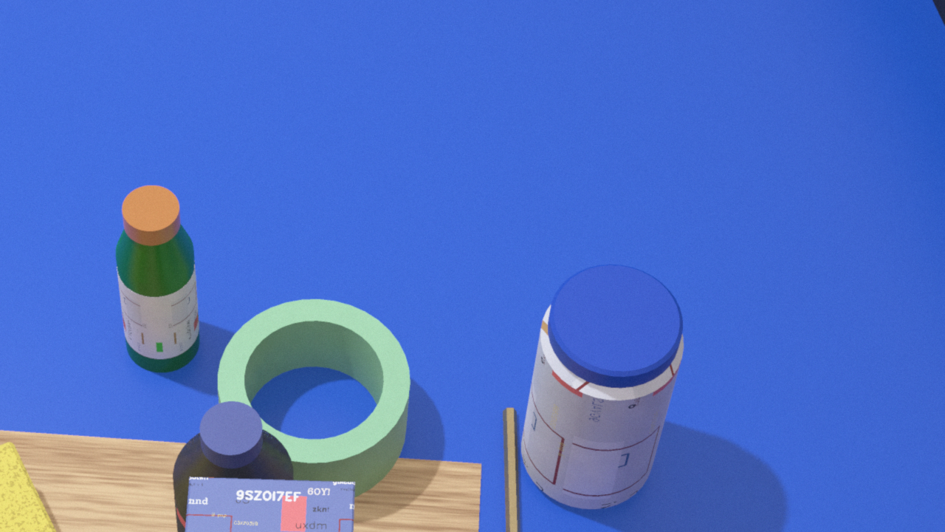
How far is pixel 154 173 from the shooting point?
4.314 ft

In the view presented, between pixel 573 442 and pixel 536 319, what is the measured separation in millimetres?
144

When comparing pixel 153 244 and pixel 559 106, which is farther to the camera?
pixel 559 106

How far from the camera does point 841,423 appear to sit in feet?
4.09

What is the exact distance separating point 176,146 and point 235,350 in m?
0.19

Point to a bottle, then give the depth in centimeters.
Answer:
(157, 281), 116.0 centimeters

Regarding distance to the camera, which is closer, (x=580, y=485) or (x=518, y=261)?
(x=580, y=485)

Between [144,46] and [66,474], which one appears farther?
[144,46]

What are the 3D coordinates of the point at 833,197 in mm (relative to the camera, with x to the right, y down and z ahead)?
(223, -42, 1340)

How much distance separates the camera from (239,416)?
1.05 m

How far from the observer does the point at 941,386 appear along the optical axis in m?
1.27

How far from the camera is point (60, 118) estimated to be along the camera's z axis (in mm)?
1334

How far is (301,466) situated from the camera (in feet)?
3.79

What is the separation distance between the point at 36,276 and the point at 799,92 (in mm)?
494

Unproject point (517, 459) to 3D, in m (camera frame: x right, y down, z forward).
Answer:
(0.025, 0.108, 1.213)

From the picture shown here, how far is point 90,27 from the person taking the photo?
4.517ft

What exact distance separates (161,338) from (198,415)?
1.97 inches

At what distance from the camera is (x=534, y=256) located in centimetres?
129.9
